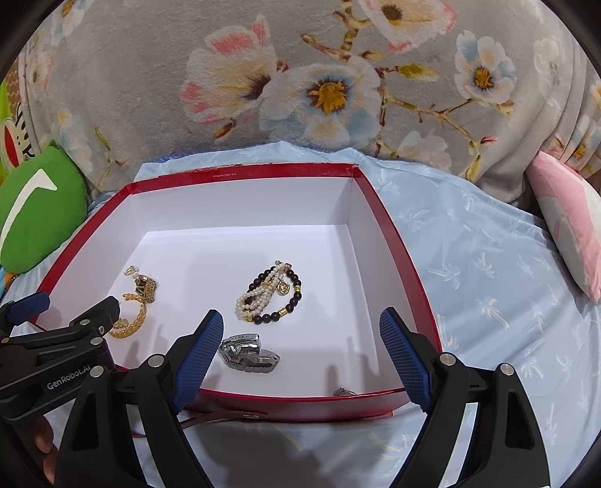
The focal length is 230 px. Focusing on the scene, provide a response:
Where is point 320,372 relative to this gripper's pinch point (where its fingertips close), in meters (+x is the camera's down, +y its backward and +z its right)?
(0.062, -0.043, 0.014)

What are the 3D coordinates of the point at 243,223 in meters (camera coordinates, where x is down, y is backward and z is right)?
(-0.039, -0.305, -0.078)

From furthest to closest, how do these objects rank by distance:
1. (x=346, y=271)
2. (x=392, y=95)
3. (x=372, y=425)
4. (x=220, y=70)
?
(x=392, y=95)
(x=220, y=70)
(x=346, y=271)
(x=372, y=425)

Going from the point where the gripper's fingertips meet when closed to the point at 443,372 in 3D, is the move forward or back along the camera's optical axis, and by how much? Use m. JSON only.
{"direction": "back", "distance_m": 0.068}

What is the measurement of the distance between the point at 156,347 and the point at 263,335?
0.360ft

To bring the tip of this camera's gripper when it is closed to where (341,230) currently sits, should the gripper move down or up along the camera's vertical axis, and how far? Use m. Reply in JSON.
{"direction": "up", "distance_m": 0.064}

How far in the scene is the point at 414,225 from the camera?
307mm

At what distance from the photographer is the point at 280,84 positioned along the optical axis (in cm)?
31.2

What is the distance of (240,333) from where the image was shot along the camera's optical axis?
0.656 feet

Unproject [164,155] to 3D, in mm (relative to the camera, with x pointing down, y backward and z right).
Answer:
(-204, -402, -291)

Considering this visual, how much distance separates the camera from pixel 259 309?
0.692 feet

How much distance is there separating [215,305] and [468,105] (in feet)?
1.733

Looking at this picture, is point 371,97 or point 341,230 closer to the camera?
point 341,230

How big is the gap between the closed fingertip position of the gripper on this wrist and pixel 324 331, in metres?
0.084

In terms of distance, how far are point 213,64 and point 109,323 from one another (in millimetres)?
387

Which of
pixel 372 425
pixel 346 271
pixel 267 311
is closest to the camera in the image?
pixel 372 425

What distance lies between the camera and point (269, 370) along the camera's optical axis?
17.0 centimetres

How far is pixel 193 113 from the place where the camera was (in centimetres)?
33.7

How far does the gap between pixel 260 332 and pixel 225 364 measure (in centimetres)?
4.4

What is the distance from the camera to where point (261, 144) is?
40.8cm

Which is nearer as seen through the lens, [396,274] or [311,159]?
[396,274]

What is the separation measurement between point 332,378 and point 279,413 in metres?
0.067

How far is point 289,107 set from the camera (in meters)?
0.349

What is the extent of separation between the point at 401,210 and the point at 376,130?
0.179m

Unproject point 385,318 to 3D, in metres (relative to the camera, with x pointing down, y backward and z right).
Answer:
(0.031, -0.101, 0.039)

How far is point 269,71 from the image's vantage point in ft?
0.949

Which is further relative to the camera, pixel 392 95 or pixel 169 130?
pixel 169 130
